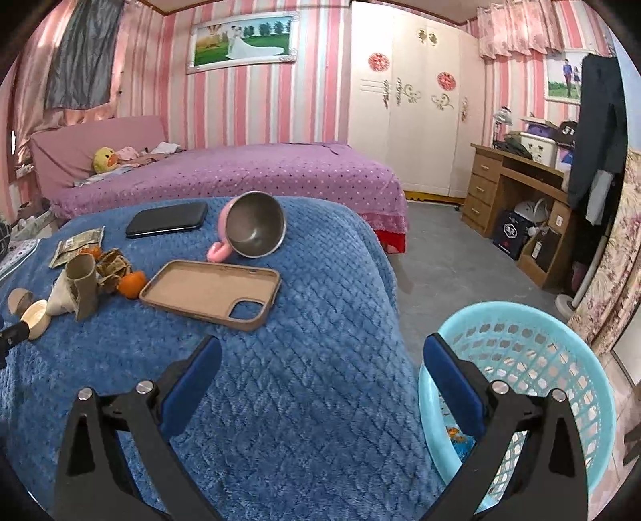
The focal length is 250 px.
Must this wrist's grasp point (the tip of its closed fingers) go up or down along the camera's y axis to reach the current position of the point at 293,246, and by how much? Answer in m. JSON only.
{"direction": "up", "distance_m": 0.057}

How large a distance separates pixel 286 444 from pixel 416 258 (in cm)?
137.8

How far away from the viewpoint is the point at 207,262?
0.847ft

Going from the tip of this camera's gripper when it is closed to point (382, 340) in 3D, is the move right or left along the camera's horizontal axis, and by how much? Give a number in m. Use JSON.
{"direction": "right", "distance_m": 0.048}

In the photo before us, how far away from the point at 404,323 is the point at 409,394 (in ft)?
2.668

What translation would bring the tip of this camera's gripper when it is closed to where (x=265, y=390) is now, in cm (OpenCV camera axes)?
(-3.8, 4.7, 1.5)

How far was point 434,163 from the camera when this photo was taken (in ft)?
7.403

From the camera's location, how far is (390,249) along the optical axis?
3.701ft

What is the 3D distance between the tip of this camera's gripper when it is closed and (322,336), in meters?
0.065

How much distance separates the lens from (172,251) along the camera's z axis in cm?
30.1

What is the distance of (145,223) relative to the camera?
346mm

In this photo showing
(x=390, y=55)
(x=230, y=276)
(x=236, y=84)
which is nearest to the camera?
(x=230, y=276)

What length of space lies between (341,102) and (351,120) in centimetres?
67.3

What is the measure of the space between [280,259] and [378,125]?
228.3 cm

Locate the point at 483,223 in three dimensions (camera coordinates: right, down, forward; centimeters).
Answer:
(134.3, -32.9, 171.3)

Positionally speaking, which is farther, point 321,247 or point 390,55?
point 390,55

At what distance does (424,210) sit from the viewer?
2.172 metres

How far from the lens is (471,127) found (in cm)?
203.8

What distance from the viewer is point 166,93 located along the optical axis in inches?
81.67

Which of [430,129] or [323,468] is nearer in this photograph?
[323,468]

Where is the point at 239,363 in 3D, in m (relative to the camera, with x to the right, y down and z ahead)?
(-0.059, 0.072, 0.162)

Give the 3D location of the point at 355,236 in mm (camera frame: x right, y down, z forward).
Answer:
(50, -40, 361)

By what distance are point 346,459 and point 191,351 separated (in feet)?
0.451

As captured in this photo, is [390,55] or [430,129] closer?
[390,55]

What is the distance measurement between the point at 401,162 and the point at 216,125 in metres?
2.169

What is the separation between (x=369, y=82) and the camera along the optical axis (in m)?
1.826

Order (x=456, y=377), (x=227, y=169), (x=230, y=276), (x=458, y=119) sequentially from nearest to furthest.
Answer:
(x=456, y=377) → (x=230, y=276) → (x=227, y=169) → (x=458, y=119)
